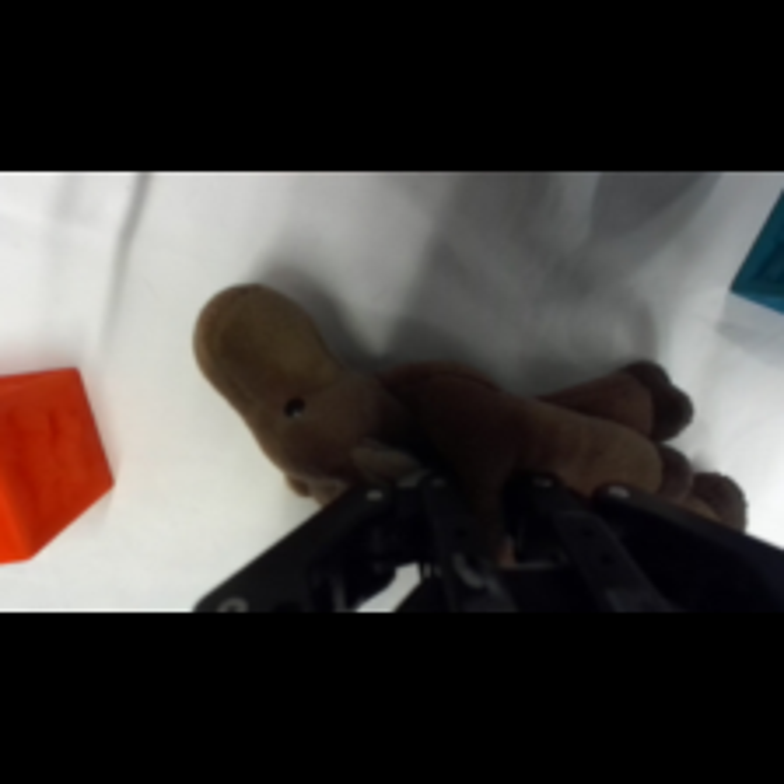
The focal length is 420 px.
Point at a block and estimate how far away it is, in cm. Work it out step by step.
Position in the image: (54, 460)
Endpoints: (55, 537), (56, 372)
Span in the image = sqrt((56 - 55)^2 + (537 - 372)^2) = 165 px
Actual span: about 6.4 cm
Depth = focal length * actual span / span in the image = 420 * 6.4 / 165 = 16.3 cm
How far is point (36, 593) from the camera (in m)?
0.210
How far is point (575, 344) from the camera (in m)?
0.184
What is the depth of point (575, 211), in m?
0.169
